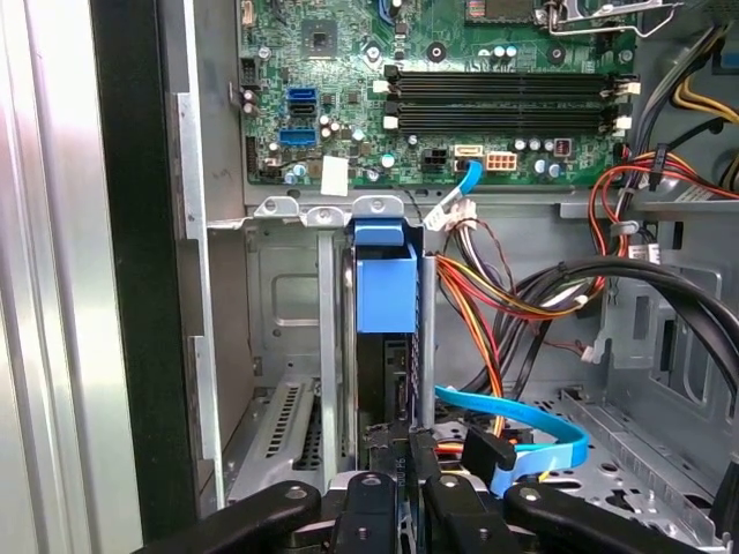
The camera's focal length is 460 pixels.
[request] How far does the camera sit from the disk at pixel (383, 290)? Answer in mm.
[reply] 162 mm
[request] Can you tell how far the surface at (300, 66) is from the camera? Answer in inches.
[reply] 11.1 in
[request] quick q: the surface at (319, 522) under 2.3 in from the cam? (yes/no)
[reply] no
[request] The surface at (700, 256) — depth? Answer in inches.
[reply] 9.2 in
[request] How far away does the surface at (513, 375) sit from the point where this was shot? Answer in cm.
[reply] 32.8 cm
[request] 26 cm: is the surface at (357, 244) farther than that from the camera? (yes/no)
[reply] no
